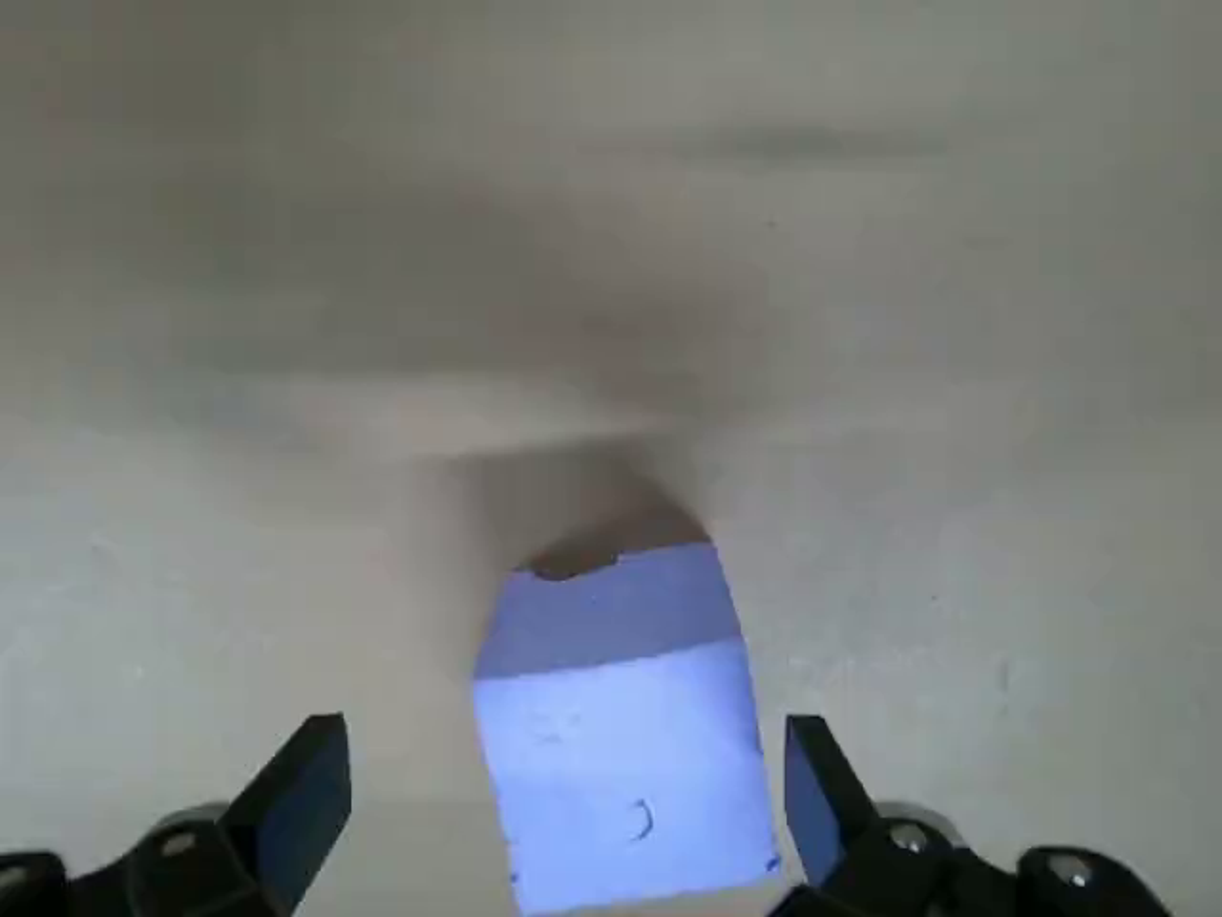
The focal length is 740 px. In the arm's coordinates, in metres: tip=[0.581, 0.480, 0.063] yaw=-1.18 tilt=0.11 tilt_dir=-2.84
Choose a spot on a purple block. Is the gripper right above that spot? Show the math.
Purple block: pixel (621, 734)
Going straight down, the gripper lands at: (573, 720)
Gap right in the image ≈ 0.010 m
Gap up in the image ≈ 0.005 m
Image right, in the arm's axes = (cos(yaw), sin(yaw)) = (cos(-1.18), sin(-1.18)) = (0.381, -0.925)
Image up, in the arm's axes = (-sin(yaw), cos(yaw)) = (0.925, 0.381)
Move = gap right · image right + gap up · image up = 0.010 · (0.381, -0.925) + 0.005 · (0.925, 0.381) = (0.008, -0.007) m
Goal = tip + move = (0.581, 0.480) + (0.008, -0.007) = (0.589, 0.473) m
Distance to move = √(0.008² + (-0.007)²) = 0.011 m
Lined up (within 0.02 m)? 0.011 < 0.02, so yes
